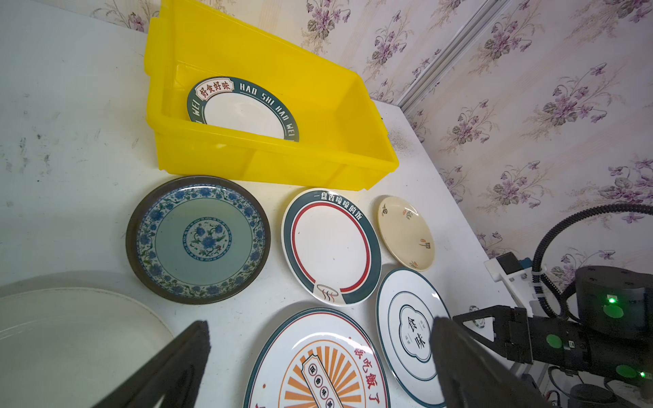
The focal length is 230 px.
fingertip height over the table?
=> About 202 mm
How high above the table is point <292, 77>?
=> About 48 mm
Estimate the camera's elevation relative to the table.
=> About 296 mm
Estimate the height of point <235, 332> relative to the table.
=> About 0 mm
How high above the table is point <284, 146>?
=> About 100 mm
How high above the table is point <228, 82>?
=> About 23 mm
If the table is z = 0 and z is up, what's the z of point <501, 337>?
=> About 88 mm
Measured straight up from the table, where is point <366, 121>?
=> About 75 mm
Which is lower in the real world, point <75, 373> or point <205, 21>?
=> Point <75, 373>
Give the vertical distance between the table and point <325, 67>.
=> About 90 mm
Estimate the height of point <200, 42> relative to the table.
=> About 53 mm
